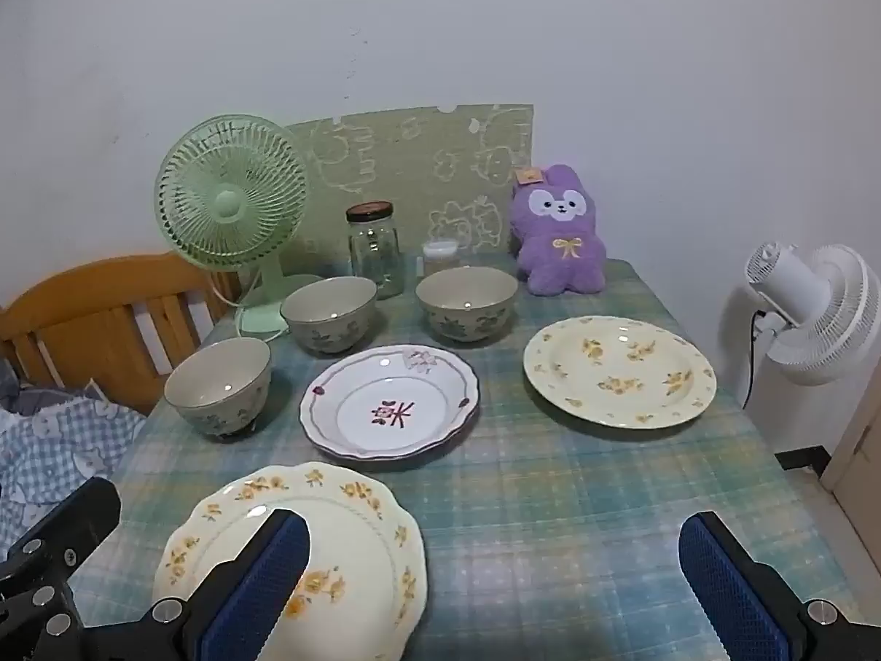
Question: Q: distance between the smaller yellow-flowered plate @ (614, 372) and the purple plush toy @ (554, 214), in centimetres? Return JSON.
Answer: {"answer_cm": 28.1}

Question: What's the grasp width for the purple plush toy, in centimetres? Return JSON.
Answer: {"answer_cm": 11.8}

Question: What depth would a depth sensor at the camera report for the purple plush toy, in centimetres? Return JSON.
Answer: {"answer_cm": 63.1}

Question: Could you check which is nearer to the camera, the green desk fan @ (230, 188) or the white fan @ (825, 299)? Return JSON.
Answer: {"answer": "green desk fan"}

